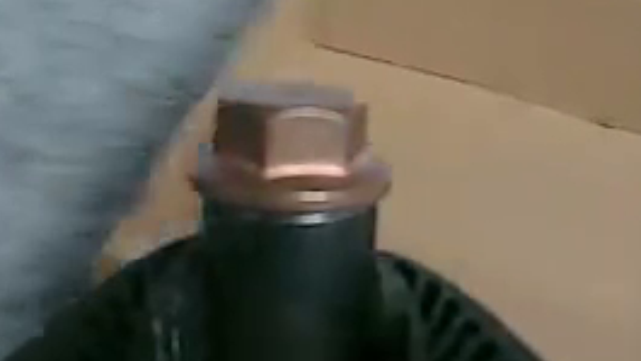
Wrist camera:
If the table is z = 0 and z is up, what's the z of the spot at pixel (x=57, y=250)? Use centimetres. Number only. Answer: 0.0
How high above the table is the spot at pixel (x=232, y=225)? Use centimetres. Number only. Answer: 12.2
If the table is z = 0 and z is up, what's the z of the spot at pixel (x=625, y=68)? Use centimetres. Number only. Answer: 2.4
